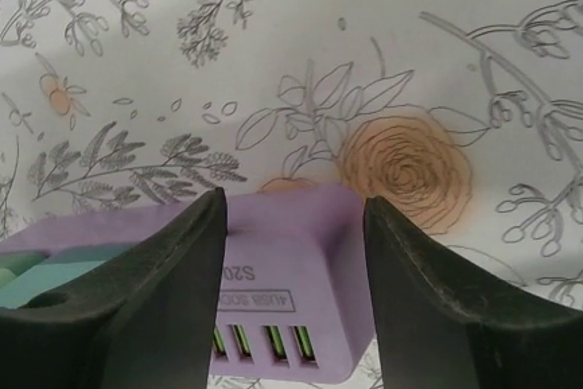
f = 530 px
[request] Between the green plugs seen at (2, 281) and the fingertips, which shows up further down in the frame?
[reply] the green plugs seen at (2, 281)
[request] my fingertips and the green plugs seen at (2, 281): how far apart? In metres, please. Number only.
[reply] 0.110
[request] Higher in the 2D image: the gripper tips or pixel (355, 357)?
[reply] the gripper tips
